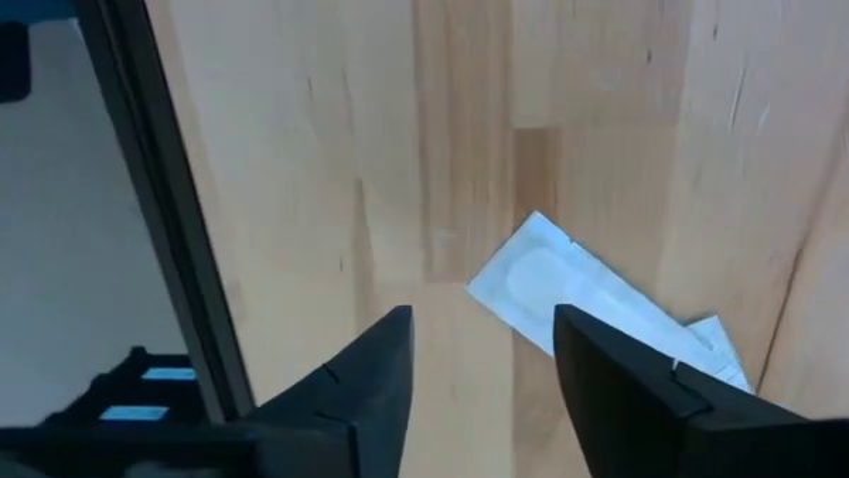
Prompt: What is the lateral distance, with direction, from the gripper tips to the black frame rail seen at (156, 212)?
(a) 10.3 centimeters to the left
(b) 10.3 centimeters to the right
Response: (a) 10.3 centimeters to the left

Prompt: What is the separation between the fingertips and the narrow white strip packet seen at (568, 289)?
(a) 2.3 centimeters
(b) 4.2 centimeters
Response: (b) 4.2 centimeters

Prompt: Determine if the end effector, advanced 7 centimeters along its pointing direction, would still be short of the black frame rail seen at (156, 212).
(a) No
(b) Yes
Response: (a) No

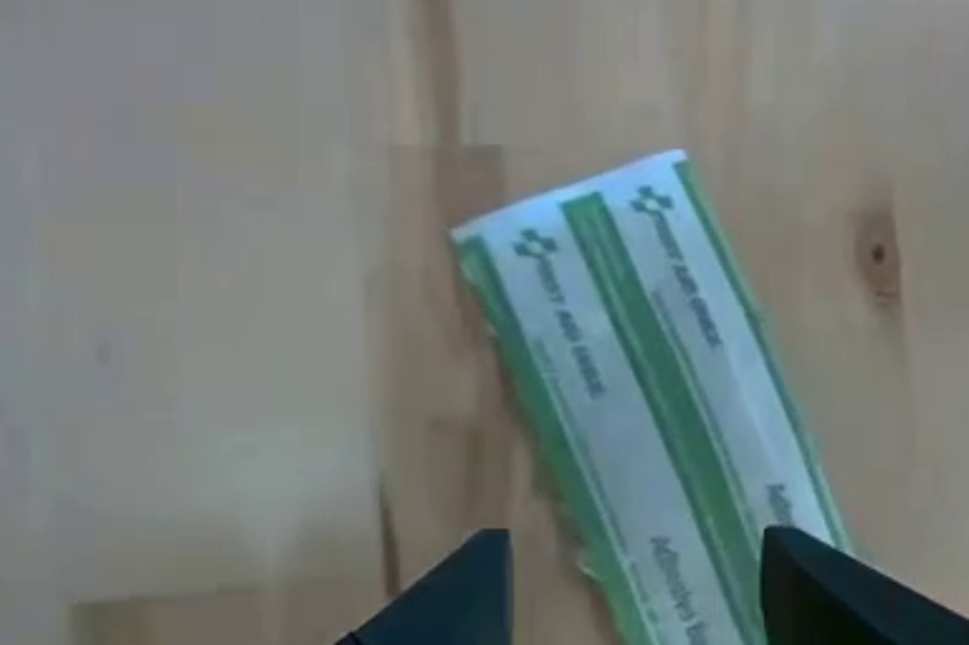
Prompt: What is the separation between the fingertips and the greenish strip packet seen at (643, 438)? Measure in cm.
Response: 2.6 centimeters.

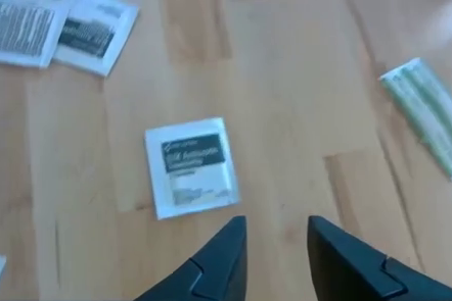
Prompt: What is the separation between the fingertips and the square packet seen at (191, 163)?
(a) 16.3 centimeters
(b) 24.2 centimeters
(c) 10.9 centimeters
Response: (c) 10.9 centimeters

